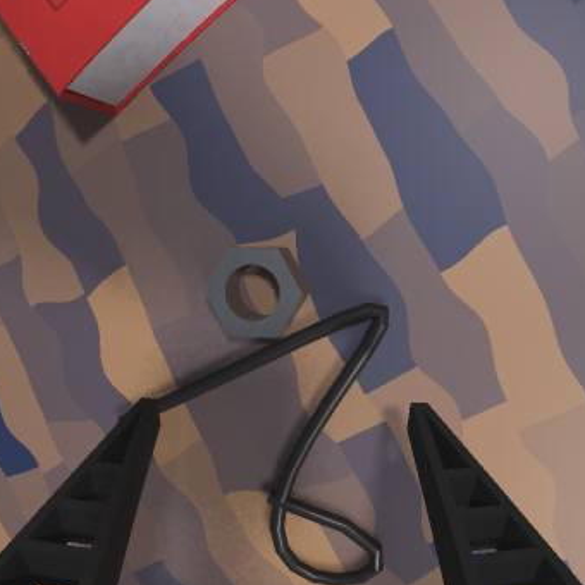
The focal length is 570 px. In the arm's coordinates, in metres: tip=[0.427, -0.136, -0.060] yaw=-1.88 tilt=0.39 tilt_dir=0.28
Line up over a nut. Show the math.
Nut: pixel (233, 301)
Spot straight below the gripper: (309, 380)
Gap right in the picture ≈ -0.022 m
Gap up in the picture ≈ 0.025 m
Picture right, in the arm's axes = (cos(yaw), sin(yaw)) = (cos(-1.88), sin(-1.88)) = (-0.304, -0.953)
Picture up, in the arm's axes = (-sin(yaw), cos(yaw)) = (0.953, -0.304)
Move = gap right × picture right + gap up × picture up = -0.022 × (-0.304, -0.953) + 0.025 × (0.953, -0.304) = (0.031, 0.013) m
Target = tip + move = (0.427, -0.136) + (0.031, 0.013) = (0.458, -0.123) m
Length of the move = √(0.031² + 0.013²) = 0.034 m
Lined up before the move (within 0.02 m)? 0.034 ≥ 0.02, so no
